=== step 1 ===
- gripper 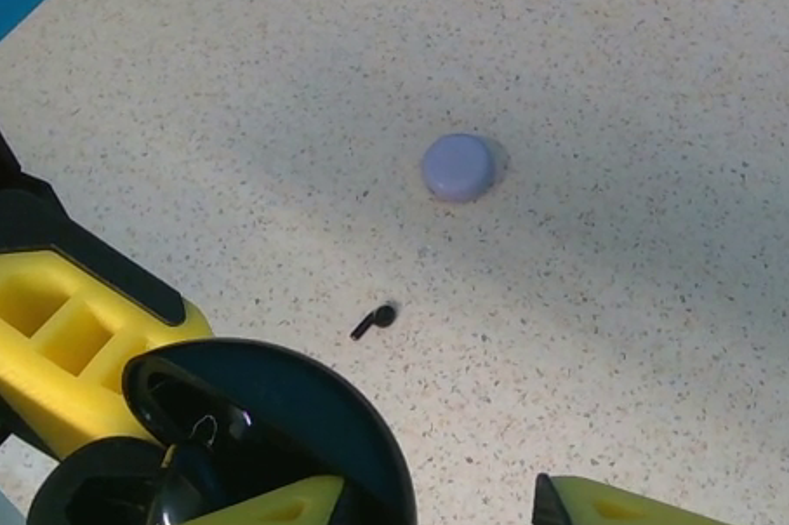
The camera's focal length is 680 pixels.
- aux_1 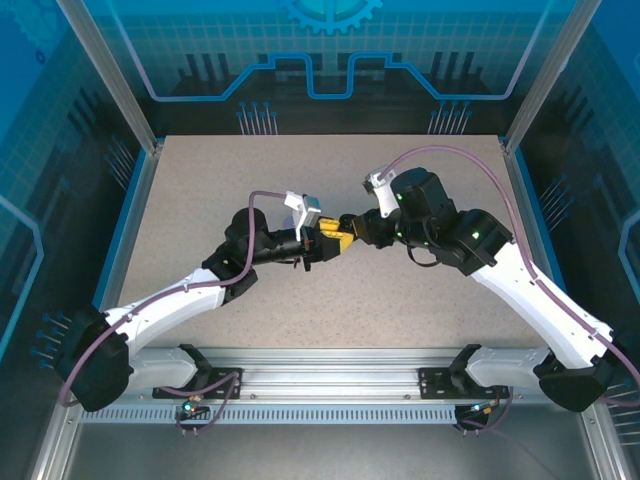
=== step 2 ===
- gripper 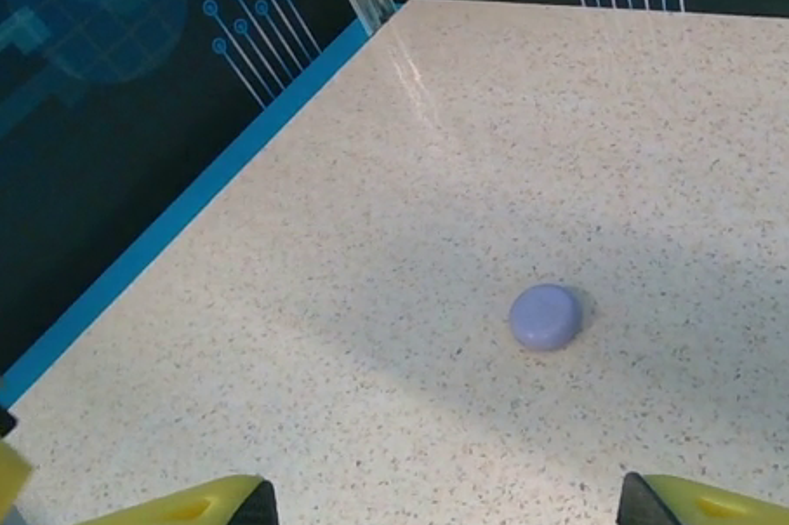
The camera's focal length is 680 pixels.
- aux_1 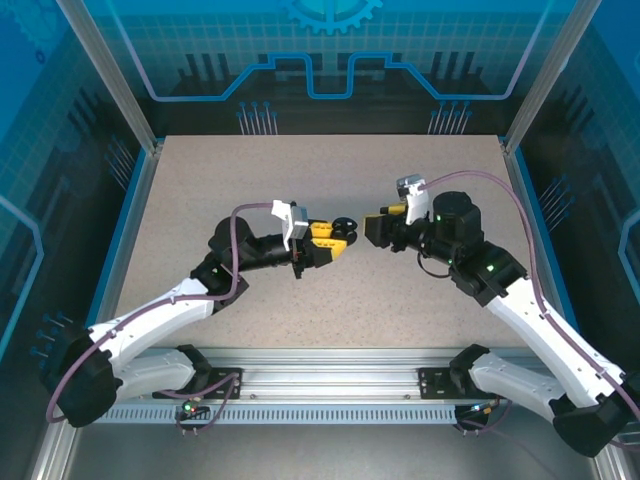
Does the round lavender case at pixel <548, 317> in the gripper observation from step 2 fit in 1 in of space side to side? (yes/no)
no

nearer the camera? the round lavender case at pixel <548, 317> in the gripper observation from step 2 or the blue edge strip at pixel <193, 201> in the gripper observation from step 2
the round lavender case

